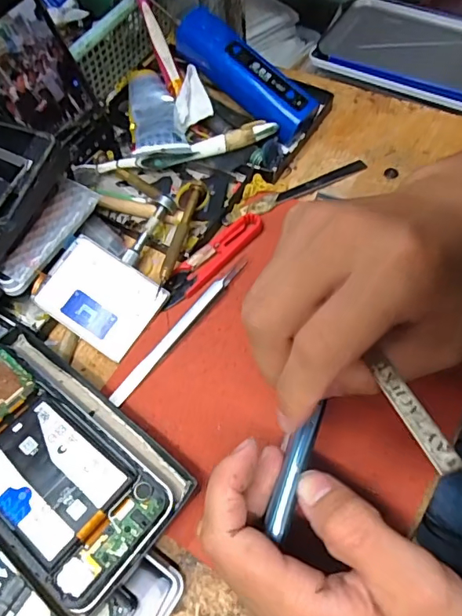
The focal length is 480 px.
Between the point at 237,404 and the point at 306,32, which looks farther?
the point at 306,32

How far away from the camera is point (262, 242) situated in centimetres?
37.2

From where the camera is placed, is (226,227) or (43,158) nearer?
(43,158)

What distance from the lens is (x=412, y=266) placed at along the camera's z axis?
6.93 inches

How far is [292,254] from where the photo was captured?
0.669ft

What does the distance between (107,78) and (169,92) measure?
7.3cm

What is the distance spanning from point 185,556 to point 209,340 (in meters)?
0.137

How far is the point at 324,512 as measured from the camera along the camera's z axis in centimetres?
19.4

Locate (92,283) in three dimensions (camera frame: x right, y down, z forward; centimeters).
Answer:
(-10.1, -1.7, 34.4)

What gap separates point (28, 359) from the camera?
12.56 inches

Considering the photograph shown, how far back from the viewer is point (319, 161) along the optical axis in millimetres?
414

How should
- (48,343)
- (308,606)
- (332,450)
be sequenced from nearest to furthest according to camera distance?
(308,606), (332,450), (48,343)

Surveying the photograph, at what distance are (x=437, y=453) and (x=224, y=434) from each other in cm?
15.5

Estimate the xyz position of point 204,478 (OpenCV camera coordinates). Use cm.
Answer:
(-1.7, 10.4, 28.7)

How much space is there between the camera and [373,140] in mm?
418

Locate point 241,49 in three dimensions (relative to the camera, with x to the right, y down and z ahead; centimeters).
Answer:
(0.7, -20.6, 39.7)

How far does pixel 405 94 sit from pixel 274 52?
10.07 inches

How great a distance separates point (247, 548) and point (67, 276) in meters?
0.235

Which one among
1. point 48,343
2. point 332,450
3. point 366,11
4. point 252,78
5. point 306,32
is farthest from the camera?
point 306,32

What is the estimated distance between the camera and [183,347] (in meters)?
0.330

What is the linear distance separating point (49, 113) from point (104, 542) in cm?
31.6

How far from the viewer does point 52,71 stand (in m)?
0.372
